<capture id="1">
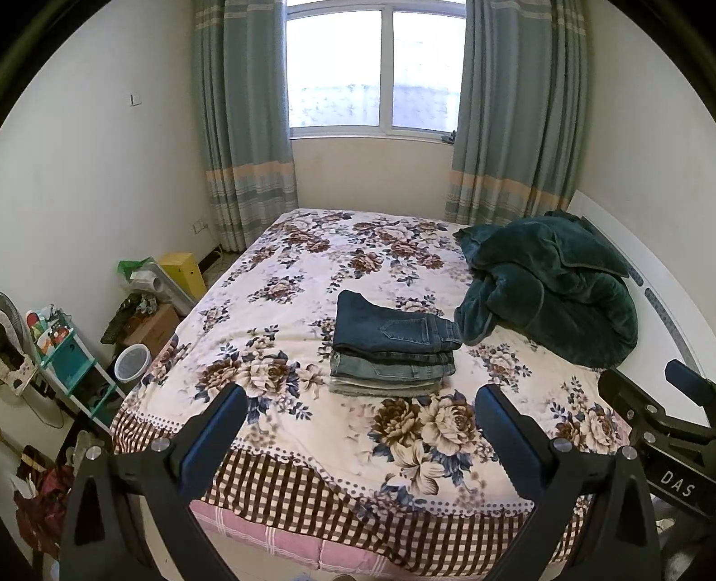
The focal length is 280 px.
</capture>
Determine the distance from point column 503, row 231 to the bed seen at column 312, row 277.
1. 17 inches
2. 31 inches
2
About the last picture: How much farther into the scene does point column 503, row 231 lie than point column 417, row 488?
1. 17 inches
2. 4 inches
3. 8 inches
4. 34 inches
1
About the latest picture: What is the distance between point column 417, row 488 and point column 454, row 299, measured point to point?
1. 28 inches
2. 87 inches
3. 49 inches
1
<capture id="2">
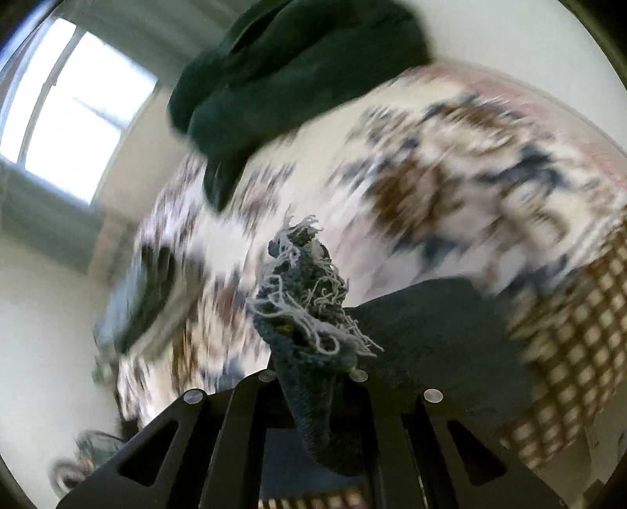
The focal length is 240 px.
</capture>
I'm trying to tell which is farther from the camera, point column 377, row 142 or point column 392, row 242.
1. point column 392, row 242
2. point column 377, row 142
2
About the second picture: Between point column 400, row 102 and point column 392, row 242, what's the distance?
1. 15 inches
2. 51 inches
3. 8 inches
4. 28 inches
1
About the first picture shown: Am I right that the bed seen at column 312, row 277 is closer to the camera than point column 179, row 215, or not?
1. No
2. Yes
2
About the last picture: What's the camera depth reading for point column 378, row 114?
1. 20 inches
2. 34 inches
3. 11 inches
1
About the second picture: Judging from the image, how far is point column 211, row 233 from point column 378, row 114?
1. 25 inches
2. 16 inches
1
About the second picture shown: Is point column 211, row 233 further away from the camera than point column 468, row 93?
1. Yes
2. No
1
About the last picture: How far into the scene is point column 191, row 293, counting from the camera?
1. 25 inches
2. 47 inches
1
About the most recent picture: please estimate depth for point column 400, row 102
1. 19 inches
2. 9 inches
1
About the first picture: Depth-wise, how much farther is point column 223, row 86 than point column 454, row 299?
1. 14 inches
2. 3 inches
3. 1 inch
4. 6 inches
1
